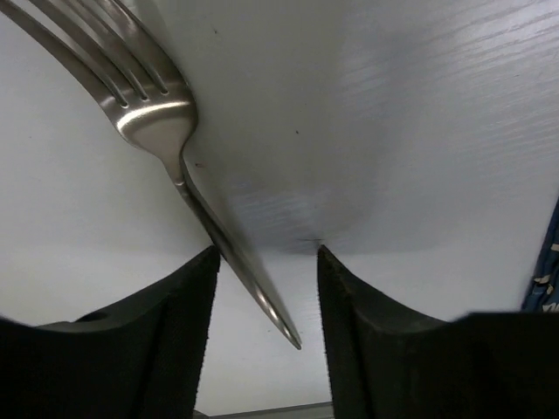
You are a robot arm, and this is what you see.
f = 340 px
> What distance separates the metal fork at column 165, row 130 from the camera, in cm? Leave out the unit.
10.3
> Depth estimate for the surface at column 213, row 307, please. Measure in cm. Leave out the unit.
18.8
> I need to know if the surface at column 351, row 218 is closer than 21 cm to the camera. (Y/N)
Y
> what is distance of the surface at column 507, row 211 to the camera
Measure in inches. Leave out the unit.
5.4
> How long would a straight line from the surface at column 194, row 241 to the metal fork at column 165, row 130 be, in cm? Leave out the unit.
5.6
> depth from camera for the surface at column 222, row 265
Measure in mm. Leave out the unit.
159
